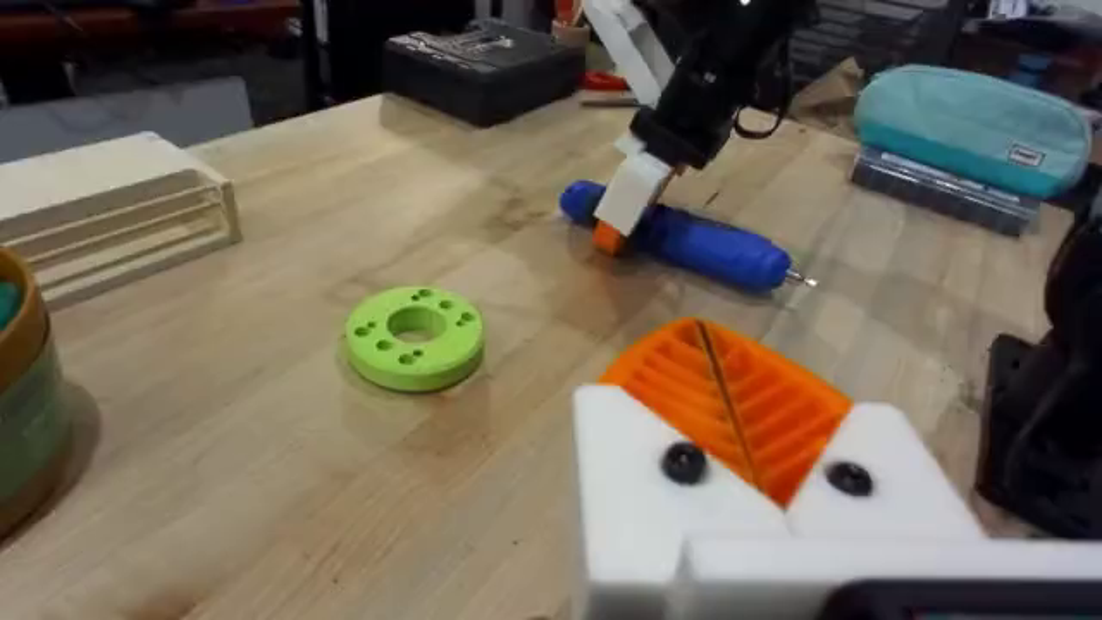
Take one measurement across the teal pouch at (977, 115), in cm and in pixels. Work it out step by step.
Actual size ≈ 12.1 cm
Opposite edges: (959, 173), (989, 78)
Size in the image = sqrt((989 - 959)^2 + (173 - 78)^2) = 100 px
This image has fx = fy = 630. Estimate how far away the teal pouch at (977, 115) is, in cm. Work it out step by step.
Distance = focal length * actual size / size in the image = 630 * 12.1 / 100 = 76.2 cm
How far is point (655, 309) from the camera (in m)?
0.492
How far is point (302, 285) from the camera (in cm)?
45.6
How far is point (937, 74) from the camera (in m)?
0.747
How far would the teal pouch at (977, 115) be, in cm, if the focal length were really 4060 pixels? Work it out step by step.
Distance = focal length * actual size / size in the image = 4060 * 12.1 / 100 = 491.3 cm
